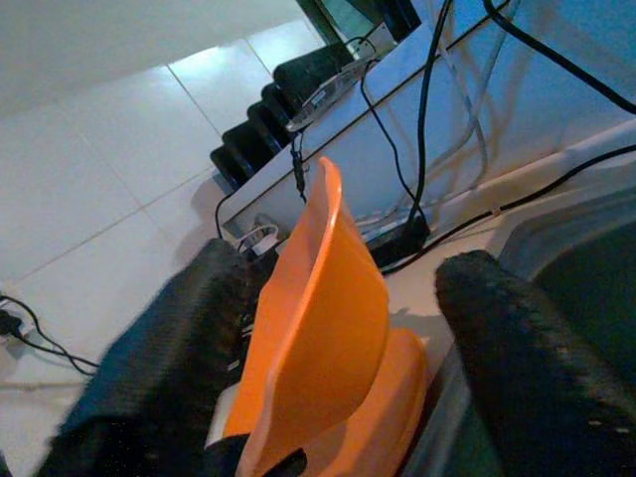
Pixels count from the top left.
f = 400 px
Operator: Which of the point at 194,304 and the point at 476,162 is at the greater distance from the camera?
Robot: The point at 476,162
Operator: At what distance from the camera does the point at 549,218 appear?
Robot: Approximately 384 mm
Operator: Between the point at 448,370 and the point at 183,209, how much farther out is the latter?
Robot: Approximately 617 mm
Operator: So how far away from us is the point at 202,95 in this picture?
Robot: Approximately 1003 mm
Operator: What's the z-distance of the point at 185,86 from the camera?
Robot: Approximately 987 mm
